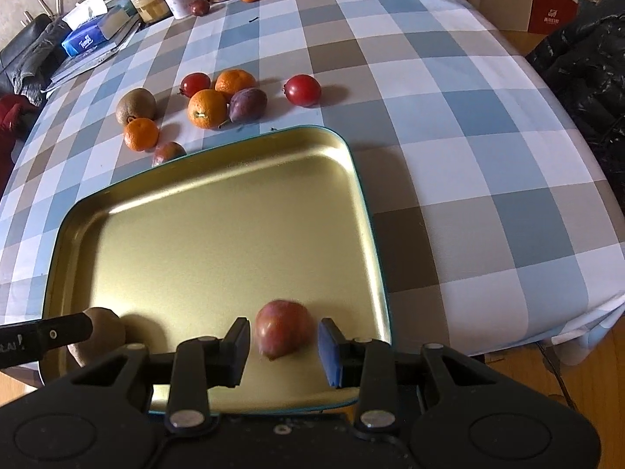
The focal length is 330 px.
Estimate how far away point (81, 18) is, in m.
0.537
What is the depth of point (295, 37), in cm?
37.3
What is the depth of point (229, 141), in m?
0.315
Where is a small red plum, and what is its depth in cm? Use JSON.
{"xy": [282, 329], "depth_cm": 19.9}
